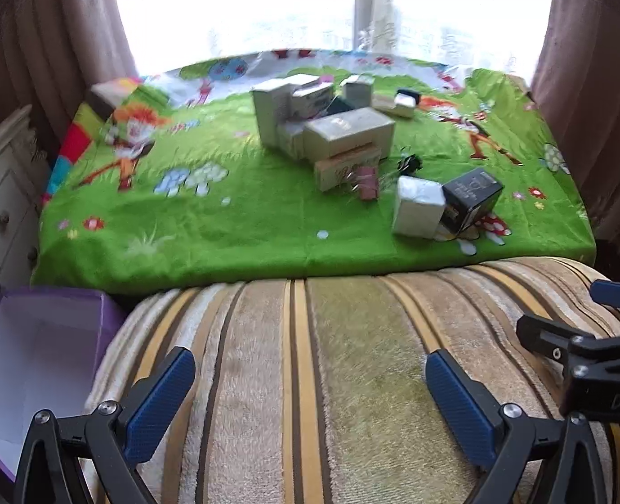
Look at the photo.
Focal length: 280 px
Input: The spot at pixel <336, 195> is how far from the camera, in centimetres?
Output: Maybe 28.6 cm.
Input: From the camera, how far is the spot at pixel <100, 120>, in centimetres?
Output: I'd say 35.0 cm.
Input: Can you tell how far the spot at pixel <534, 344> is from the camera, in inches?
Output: Looks like 4.0 in.
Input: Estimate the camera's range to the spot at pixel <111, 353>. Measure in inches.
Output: 5.6 in or so.
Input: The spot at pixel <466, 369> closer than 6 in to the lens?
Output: Yes.
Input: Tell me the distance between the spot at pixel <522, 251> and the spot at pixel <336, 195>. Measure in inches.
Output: ~8.4 in
